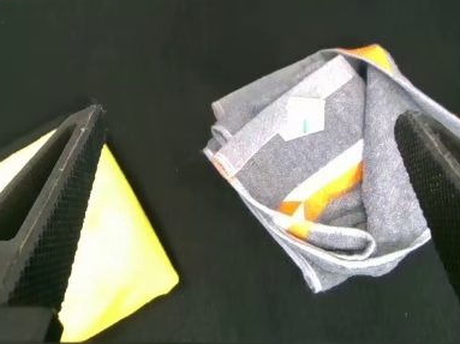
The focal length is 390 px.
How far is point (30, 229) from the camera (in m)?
0.078
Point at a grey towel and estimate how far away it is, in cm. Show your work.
Pixel: (300, 149)
Edge pixels: (283, 68), (422, 243)
Span in pixels = √((422 − 283)² + (243 − 68)²) = 223 px
True span ≈ 19.8 cm
Distance = focal length × true span / span in pixels = 390 × 19.8 / 223 = 34.6 cm
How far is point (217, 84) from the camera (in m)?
0.379
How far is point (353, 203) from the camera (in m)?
0.328
